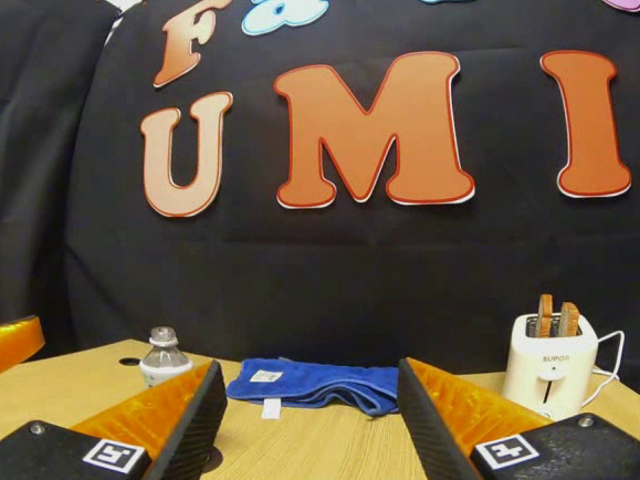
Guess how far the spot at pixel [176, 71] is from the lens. approximately 0.722 m
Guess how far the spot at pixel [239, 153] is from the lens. approximately 0.655 m
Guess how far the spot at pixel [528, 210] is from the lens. approximately 0.452 m
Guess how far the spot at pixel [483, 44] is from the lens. approximately 0.447 m
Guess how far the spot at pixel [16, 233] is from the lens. approximately 0.682 m
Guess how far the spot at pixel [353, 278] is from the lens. approximately 0.582 m
